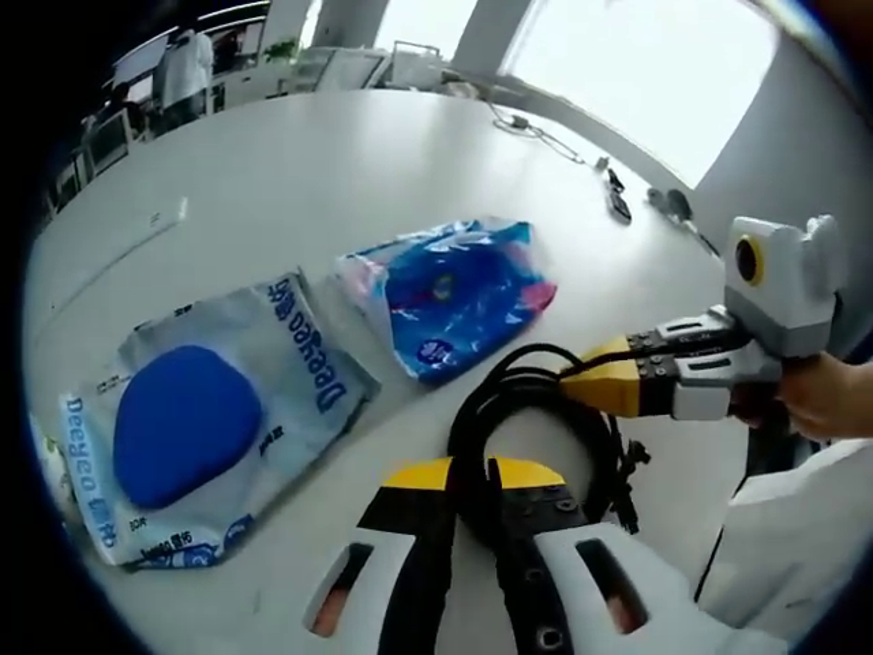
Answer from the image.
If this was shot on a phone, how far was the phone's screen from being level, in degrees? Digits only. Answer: 38
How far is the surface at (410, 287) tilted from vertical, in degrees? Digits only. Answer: 22
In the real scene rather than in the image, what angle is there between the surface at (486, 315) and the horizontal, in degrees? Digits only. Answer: 5
